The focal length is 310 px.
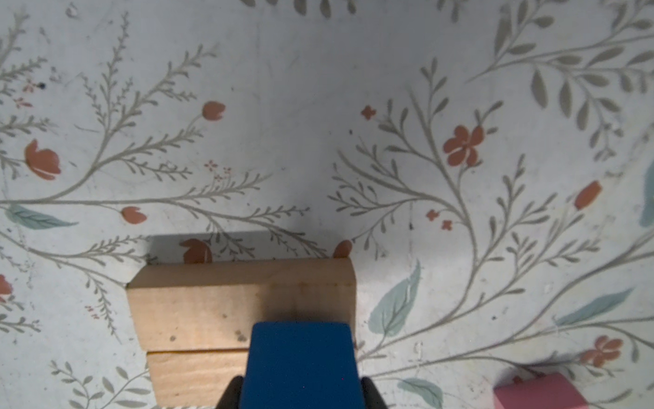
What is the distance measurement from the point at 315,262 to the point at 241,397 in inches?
1.84

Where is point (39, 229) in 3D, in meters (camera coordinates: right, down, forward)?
(-0.101, 0.008, 0.102)

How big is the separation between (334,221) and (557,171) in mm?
76

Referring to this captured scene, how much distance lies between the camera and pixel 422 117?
0.101 m

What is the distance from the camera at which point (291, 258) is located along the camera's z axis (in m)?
0.113

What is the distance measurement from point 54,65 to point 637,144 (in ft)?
0.601

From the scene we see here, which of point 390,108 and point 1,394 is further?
point 1,394

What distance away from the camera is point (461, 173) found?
10.8cm

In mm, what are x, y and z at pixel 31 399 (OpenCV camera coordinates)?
(-129, 80, 124)

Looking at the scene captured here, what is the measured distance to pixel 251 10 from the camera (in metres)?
0.088

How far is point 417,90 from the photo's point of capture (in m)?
0.099

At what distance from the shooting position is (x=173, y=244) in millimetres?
107

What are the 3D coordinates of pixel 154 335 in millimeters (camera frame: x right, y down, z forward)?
(-59, 42, 101)

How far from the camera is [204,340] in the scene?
0.104 meters

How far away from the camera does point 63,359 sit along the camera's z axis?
0.119 metres

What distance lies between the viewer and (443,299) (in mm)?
123

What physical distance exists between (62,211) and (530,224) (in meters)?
0.163

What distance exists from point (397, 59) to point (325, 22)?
0.076 feet

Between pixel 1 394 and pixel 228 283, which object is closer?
pixel 228 283

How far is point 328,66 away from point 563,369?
150 millimetres
